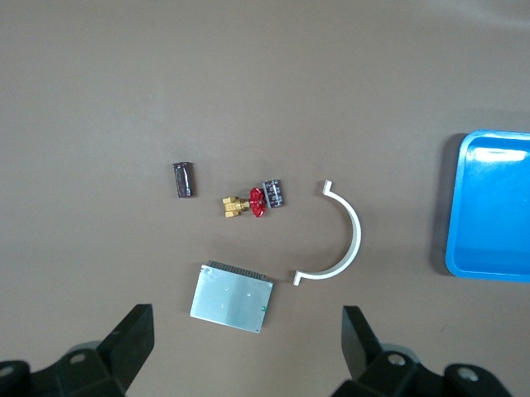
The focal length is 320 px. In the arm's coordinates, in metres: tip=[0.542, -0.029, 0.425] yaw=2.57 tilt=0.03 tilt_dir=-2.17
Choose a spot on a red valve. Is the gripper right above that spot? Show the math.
Red valve: at (258, 204)
Spot straight below the gripper: (262, 222)
Offset right in the picture ~ -0.005 m
Offset up in the picture ~ 0.037 m
Picture right, in the arm's axes = (cos(yaw), sin(yaw)) = (cos(2.57), sin(2.57)) = (-0.841, 0.541)
Picture up, in the arm's axes = (-sin(yaw), cos(yaw)) = (-0.541, -0.841)
Move = offset right * picture right + offset up * picture up = -0.005 * (-0.841, 0.541) + 0.037 * (-0.541, -0.841) = (-0.016, -0.034) m
Target = tip + move = (0.542, -0.029) + (-0.016, -0.034) = (0.526, -0.063) m
Length of the move = sqrt((-0.016)**2 + (-0.034)**2) = 0.038 m
Lined up (within 0.02 m)? 0.038 >= 0.02, so no
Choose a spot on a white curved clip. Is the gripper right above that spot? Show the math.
White curved clip: at (349, 258)
Spot straight below the gripper: (262, 222)
Offset right in the picture ~ 0.155 m
Offset up in the picture ~ -0.065 m
Picture right, in the arm's axes = (cos(yaw), sin(yaw)) = (cos(2.57), sin(2.57)) = (-0.841, 0.541)
Picture up, in the arm's axes = (-sin(yaw), cos(yaw)) = (-0.541, -0.841)
Move = offset right * picture right + offset up * picture up = 0.155 * (-0.841, 0.541) + (-0.065) * (-0.541, -0.841) = (-0.095, 0.139) m
Target = tip + move = (0.542, -0.029) + (-0.095, 0.139) = (0.447, 0.110) m
Length of the move = sqrt((-0.095)**2 + 0.139**2) = 0.168 m
Lined up (within 0.02 m)? 0.168 >= 0.02, so no
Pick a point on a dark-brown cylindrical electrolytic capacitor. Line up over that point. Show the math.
Dark-brown cylindrical electrolytic capacitor: at (183, 169)
Spot straight below the gripper: (262, 222)
Offset right in the picture ~ -0.136 m
Offset up in the picture ~ 0.102 m
Picture right, in the arm's axes = (cos(yaw), sin(yaw)) = (cos(2.57), sin(2.57)) = (-0.841, 0.541)
Picture up, in the arm's axes = (-sin(yaw), cos(yaw)) = (-0.541, -0.841)
Move = offset right * picture right + offset up * picture up = -0.136 * (-0.841, 0.541) + 0.102 * (-0.541, -0.841) = (0.059, -0.159) m
Target = tip + move = (0.542, -0.029) + (0.059, -0.159) = (0.601, -0.188) m
Length of the move = sqrt(0.059**2 + (-0.159)**2) = 0.170 m
Already lined up (within 0.02 m)? 0.170 >= 0.02, so no
